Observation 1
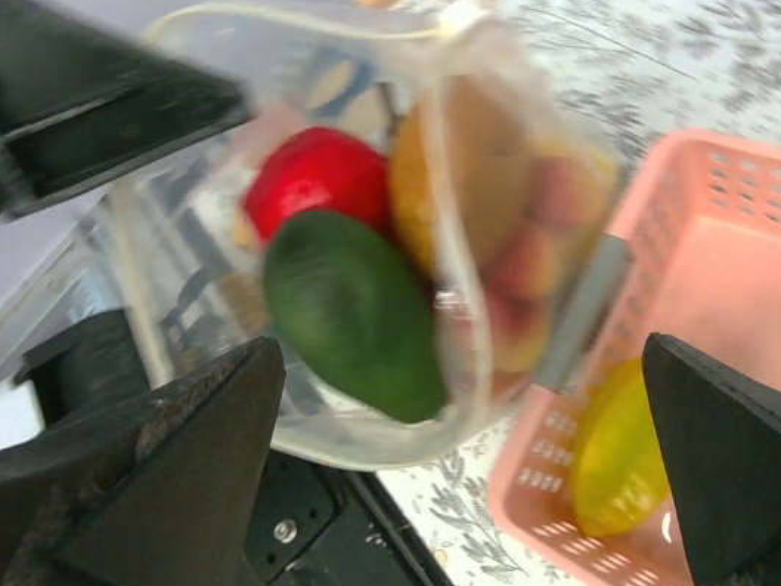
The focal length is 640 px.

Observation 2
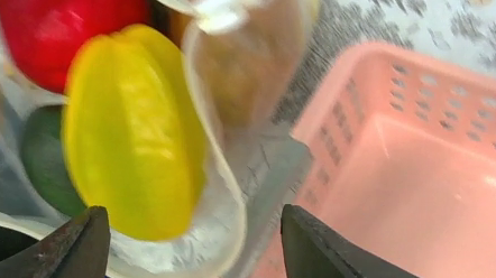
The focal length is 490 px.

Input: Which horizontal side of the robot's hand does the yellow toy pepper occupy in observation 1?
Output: Right.
